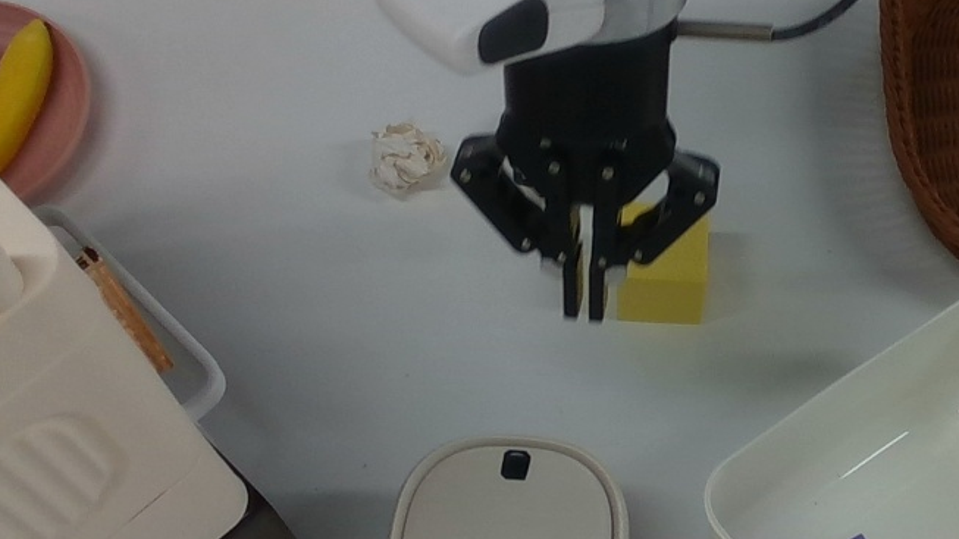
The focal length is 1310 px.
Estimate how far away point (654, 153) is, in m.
0.604
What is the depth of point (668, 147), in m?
0.605
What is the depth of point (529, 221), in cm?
65.2
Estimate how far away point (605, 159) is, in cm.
60.6
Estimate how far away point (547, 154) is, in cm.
60.8
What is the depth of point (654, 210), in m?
0.650
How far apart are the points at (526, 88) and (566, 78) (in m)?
0.022
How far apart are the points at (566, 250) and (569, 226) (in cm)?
1.8
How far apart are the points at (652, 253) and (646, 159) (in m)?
0.055
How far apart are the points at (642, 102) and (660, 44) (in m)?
0.026
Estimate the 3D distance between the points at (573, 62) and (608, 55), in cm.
1.5
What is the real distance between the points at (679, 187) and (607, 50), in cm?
9.4
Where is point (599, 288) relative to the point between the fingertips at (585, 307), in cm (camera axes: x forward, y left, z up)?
-2.5, -0.9, 0.9
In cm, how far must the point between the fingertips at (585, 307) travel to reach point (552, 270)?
3.3
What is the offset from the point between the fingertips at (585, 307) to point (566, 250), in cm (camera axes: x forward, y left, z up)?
-4.1, 0.7, 2.7
